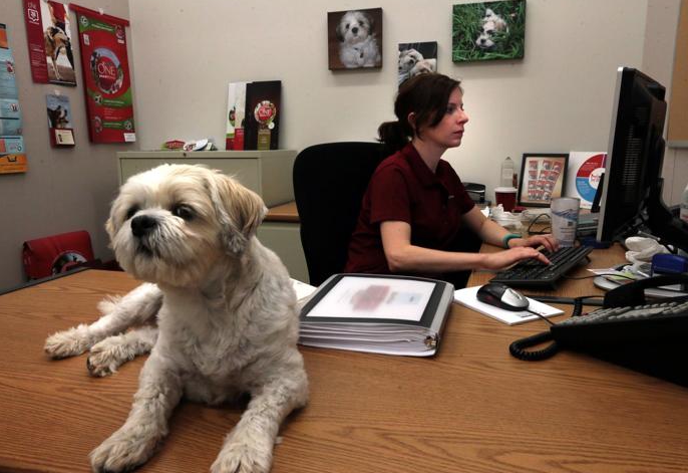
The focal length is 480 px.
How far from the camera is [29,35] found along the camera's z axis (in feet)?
8.58

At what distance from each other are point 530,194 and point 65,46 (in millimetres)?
2805

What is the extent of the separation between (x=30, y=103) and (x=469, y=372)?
285 centimetres

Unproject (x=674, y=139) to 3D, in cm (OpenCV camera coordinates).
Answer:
(147, -43, 214)

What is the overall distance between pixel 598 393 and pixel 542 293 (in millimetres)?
480

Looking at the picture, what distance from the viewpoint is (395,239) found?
1515mm

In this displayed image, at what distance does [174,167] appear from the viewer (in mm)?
764

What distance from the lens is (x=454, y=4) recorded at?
2656 millimetres

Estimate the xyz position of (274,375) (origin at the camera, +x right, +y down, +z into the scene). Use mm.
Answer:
(-102, 202, 701)

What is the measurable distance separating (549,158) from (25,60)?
2.89m

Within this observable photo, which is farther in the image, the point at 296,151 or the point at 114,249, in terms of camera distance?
the point at 296,151

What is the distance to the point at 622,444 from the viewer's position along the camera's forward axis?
1.91 feet

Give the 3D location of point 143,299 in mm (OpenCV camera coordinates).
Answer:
(-423, 134, 1020)

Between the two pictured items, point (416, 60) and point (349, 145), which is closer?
point (349, 145)

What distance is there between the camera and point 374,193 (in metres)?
1.60

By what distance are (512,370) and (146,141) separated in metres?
3.27

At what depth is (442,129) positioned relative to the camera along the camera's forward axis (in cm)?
168

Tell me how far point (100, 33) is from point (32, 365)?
9.38ft

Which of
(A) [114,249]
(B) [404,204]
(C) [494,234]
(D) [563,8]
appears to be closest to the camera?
(A) [114,249]

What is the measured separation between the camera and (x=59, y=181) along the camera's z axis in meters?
2.86

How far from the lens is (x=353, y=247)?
1.71 m

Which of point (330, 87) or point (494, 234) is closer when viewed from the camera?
point (494, 234)

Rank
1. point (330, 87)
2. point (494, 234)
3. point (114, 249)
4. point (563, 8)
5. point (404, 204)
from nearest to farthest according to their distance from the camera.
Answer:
point (114, 249) < point (404, 204) < point (494, 234) < point (563, 8) < point (330, 87)
